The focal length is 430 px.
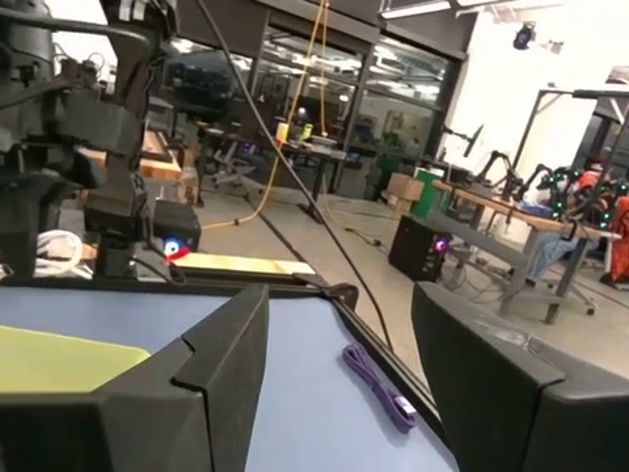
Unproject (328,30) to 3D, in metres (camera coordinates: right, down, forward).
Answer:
(0.146, -2.195, 4.515)

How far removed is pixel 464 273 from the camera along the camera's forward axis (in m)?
3.634

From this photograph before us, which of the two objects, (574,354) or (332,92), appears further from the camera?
(332,92)

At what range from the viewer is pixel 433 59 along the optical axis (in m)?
5.052

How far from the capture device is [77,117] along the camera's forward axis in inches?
12.52

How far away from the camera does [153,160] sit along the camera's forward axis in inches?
63.77

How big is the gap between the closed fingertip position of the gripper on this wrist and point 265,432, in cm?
37.9

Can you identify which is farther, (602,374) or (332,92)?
(332,92)

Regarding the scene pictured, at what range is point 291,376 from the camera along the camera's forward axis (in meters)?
0.536

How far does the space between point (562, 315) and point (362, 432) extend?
11.965ft

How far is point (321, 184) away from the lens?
475.0cm

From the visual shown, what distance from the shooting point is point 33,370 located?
0.396m

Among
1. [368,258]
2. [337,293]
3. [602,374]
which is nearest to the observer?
[602,374]

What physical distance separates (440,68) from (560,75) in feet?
4.278

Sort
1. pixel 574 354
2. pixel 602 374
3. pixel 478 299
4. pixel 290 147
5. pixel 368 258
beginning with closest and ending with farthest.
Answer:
pixel 602 374, pixel 574 354, pixel 478 299, pixel 368 258, pixel 290 147

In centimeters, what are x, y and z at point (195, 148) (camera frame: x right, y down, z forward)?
(-124.1, -91.2, 442.4)

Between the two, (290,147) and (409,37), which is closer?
(290,147)

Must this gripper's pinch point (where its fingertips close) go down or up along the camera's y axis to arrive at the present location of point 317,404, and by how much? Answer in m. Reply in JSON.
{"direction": "down", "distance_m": 0.178}

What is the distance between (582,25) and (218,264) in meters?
5.086

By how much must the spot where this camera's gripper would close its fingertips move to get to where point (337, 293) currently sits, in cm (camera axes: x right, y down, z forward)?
(3.2, 8.6, 66.5)

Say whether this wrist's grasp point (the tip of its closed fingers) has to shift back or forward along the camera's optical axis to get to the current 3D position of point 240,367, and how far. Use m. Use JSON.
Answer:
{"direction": "back", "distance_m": 0.034}

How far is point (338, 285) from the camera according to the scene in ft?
2.621

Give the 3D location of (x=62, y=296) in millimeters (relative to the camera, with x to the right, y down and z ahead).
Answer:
(-350, 84, 582)

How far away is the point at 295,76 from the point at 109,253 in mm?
4277

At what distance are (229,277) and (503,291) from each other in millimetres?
3105

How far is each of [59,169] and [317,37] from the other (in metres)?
4.647

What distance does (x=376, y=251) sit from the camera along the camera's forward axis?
4.037 meters
